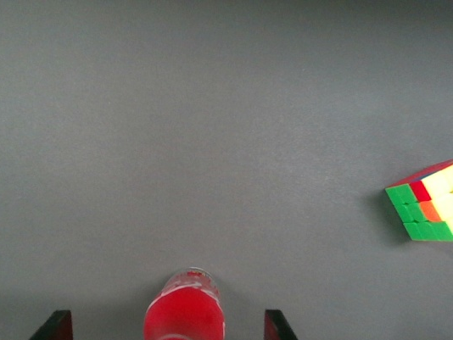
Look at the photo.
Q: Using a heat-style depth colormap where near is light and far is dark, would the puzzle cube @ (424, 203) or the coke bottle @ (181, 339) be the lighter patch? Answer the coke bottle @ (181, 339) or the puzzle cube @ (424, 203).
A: the coke bottle
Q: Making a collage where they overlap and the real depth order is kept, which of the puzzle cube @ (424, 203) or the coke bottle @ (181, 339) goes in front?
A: the coke bottle
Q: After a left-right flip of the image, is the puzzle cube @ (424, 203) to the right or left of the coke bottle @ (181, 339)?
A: left
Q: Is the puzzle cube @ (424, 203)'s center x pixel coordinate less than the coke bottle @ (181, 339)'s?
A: no
